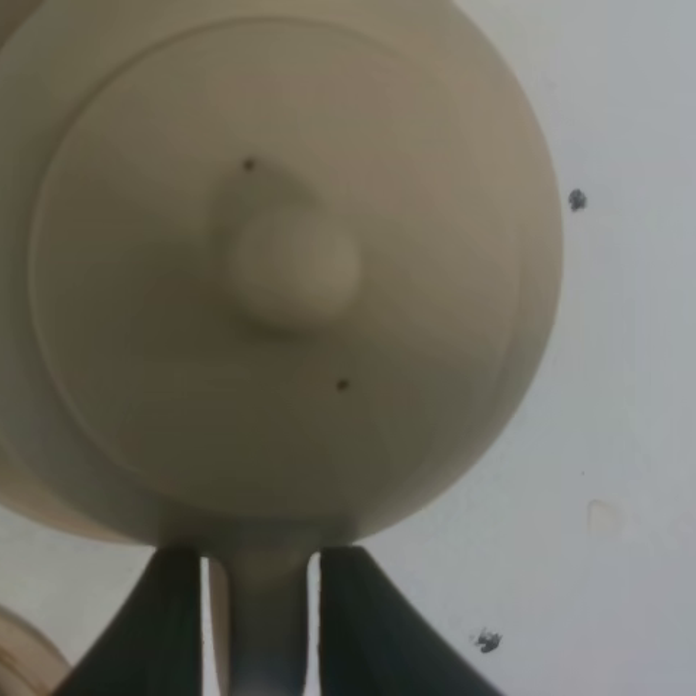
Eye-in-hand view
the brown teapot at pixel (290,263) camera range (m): 0.109
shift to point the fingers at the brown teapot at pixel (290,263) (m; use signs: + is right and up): 0.002, 0.044
